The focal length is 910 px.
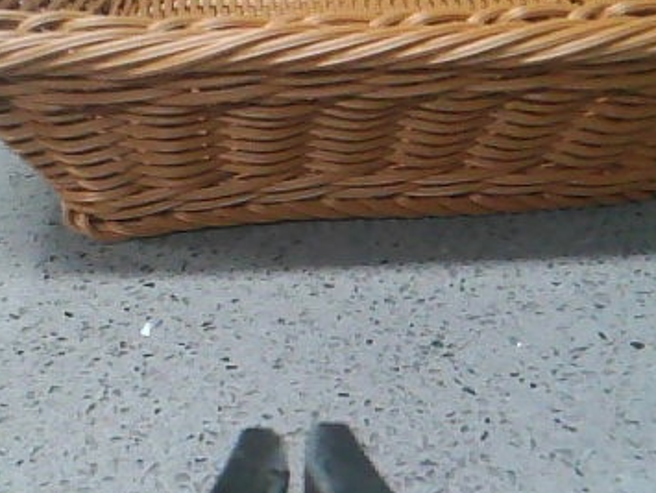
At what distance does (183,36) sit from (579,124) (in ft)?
0.325

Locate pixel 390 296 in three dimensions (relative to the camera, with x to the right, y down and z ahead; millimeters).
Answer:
(16, 12, 226)

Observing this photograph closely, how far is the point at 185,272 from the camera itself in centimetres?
23.6

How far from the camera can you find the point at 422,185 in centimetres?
24.5

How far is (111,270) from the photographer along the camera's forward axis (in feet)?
0.777

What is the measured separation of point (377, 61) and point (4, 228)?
0.123 meters

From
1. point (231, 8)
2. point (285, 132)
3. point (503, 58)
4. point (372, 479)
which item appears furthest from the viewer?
point (231, 8)

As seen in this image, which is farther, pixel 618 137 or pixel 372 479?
pixel 618 137

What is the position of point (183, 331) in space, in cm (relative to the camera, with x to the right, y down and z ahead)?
(-3.4, 2.0, 21.5)

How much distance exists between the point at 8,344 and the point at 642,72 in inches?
6.18

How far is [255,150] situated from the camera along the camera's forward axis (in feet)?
0.736

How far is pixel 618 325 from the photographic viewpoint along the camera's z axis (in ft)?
0.711

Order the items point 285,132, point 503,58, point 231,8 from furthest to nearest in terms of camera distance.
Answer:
1. point 231,8
2. point 285,132
3. point 503,58

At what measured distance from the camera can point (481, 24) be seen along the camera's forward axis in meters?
0.196

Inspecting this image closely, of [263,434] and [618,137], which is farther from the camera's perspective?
[618,137]

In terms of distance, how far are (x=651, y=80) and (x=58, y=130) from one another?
135mm

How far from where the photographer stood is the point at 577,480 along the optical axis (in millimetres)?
176

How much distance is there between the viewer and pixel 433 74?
20.1cm

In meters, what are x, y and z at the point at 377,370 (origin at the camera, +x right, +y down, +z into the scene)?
(0.011, 0.028, 0.203)

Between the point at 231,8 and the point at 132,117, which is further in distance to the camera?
the point at 231,8

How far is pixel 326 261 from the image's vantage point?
23.9cm

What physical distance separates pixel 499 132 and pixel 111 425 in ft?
0.381

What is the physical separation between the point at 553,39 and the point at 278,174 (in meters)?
0.077
